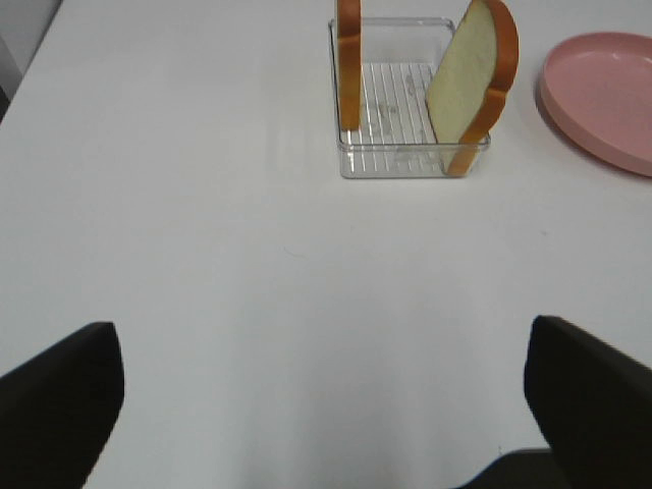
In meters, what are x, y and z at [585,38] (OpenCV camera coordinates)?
(0.291, -0.205, 0.566)

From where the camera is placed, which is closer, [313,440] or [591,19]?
[313,440]

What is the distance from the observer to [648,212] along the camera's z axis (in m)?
0.459

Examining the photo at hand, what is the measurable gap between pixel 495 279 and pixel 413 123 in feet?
0.612

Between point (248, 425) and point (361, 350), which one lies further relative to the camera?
point (361, 350)

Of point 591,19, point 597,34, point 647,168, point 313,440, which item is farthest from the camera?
point 591,19

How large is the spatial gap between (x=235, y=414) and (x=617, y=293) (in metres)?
0.313

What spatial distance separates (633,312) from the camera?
0.401 m

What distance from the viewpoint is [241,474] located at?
12.70 inches

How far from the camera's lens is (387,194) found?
1.510 feet

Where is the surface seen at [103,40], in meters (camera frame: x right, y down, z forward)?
(-0.248, -0.205, 0.571)

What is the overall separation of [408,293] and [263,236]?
0.129 m

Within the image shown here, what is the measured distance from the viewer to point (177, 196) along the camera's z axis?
44.7cm

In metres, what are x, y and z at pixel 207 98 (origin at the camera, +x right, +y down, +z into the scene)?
(-0.121, -0.129, 0.523)

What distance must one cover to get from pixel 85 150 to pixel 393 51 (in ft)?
1.109

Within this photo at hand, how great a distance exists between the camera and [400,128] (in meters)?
0.510

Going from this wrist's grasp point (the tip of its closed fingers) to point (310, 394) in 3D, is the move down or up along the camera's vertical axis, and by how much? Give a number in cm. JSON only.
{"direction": "down", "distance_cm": 8.9}

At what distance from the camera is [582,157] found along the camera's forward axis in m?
0.496

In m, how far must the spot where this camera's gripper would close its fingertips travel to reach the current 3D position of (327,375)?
0.252

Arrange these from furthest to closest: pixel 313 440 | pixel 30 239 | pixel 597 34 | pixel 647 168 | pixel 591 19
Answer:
pixel 591 19
pixel 597 34
pixel 647 168
pixel 30 239
pixel 313 440

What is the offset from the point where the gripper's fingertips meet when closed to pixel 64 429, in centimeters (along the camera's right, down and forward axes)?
(-4.9, 0.7, -2.5)

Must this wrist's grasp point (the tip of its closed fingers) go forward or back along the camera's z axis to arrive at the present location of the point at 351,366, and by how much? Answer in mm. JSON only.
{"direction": "forward", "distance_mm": 244}

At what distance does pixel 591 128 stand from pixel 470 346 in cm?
27.8

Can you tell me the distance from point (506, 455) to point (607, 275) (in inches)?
7.00

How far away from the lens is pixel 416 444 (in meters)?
0.337

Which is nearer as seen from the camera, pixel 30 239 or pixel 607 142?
pixel 30 239

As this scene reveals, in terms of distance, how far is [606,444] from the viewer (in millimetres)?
92
